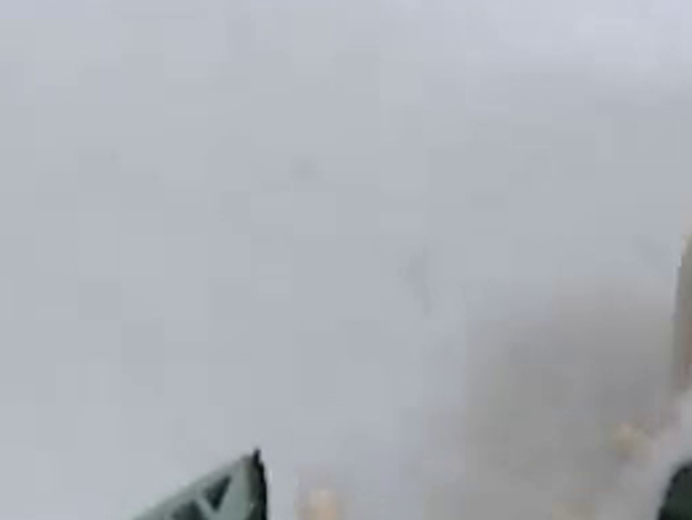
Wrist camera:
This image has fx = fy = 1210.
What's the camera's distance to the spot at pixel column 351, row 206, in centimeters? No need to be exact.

approximately 24 cm

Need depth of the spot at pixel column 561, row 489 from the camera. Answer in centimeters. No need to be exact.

approximately 23 cm

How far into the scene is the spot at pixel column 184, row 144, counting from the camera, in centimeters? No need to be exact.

approximately 24 cm

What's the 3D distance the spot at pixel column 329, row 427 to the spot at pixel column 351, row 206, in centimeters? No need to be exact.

approximately 4 cm

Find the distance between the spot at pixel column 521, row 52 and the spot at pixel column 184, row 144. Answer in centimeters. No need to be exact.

approximately 7 cm

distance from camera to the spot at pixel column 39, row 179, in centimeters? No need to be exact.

approximately 24 cm

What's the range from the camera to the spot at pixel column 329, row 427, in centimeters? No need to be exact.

approximately 24 cm

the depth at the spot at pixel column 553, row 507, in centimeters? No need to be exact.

approximately 24 cm

